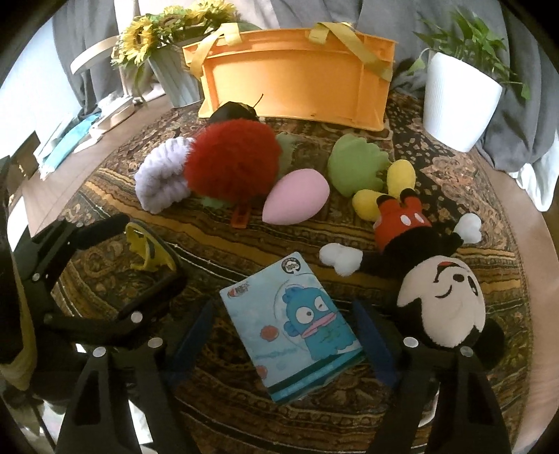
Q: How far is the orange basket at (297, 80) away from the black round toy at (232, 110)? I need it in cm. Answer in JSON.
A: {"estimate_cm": 10.8}
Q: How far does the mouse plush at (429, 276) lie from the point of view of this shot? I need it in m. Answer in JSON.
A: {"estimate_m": 0.094}
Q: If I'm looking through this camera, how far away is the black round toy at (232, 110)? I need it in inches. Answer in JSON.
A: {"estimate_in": 7.5}
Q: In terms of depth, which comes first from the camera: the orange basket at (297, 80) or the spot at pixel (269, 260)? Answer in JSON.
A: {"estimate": "spot at pixel (269, 260)"}
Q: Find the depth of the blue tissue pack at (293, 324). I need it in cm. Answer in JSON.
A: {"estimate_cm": 10.1}
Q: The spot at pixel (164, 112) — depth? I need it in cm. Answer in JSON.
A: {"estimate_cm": 39.1}
